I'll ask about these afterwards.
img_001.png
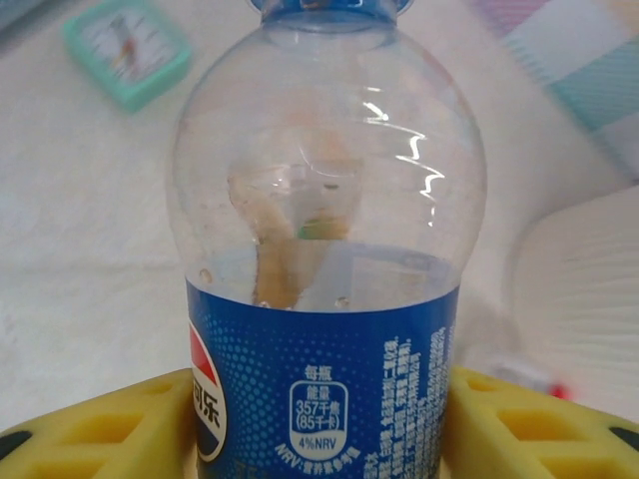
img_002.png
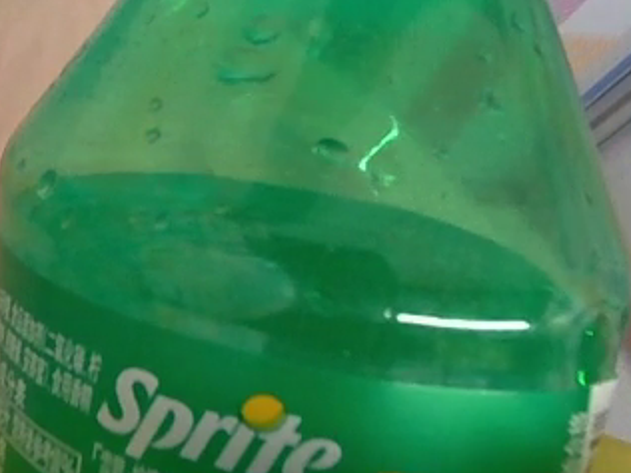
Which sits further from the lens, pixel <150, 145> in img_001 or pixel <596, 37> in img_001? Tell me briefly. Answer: Probably pixel <596, 37> in img_001.
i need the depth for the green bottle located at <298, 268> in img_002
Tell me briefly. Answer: Roughly 0.050 meters.
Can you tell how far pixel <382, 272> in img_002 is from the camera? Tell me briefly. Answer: 0.050 meters.
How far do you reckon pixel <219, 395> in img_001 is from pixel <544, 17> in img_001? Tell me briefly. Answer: Just about 0.546 meters.
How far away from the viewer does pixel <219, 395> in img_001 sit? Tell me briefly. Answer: About 0.065 meters from the camera.
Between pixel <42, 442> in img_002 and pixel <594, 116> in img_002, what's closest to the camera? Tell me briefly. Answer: Pixel <42, 442> in img_002 is closest.
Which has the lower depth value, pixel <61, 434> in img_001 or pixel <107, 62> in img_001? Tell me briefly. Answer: Pixel <61, 434> in img_001.
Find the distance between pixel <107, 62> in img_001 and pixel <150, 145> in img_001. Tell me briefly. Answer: The distance is about 0.060 meters.
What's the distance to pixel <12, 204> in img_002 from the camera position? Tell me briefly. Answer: Roughly 0.058 meters.
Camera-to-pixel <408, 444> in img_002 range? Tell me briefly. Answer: 0.050 meters.
